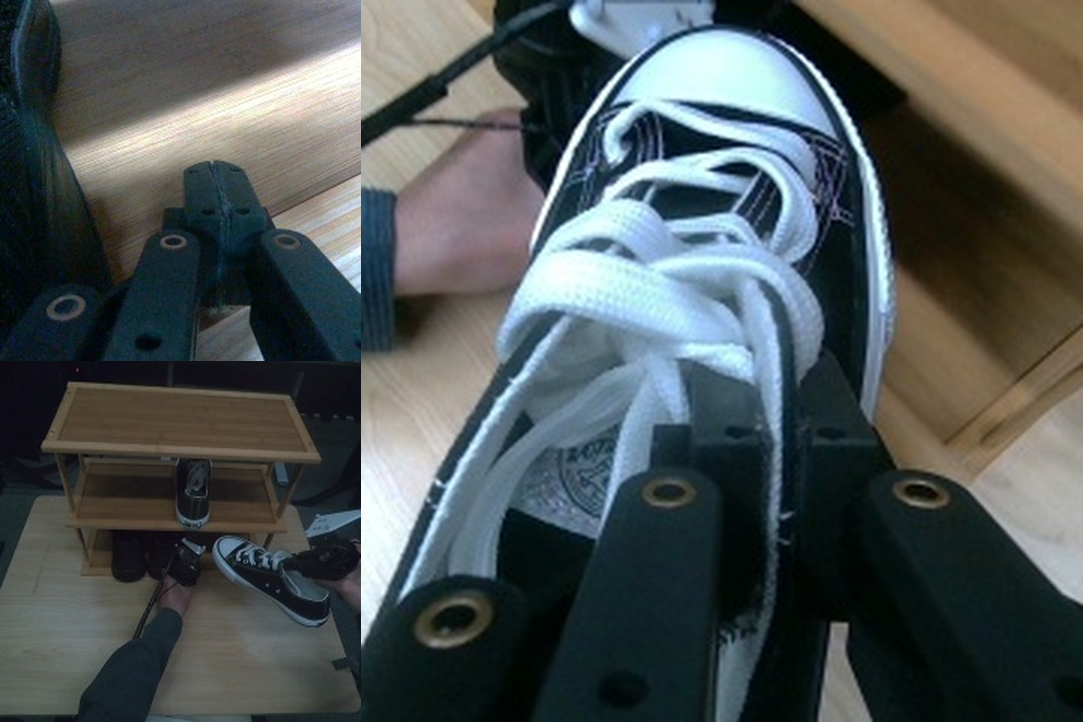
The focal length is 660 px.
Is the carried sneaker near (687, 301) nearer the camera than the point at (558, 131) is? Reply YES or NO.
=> YES.
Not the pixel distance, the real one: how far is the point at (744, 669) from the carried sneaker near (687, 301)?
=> Roughly 2.0 in.
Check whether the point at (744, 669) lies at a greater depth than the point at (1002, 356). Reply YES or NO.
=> NO.
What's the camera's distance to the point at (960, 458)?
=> Roughly 12.6 in.
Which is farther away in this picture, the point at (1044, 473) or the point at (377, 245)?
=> The point at (1044, 473).
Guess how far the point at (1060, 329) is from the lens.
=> Roughly 14.1 in.
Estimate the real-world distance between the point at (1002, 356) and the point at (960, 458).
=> Roughly 2.6 in.
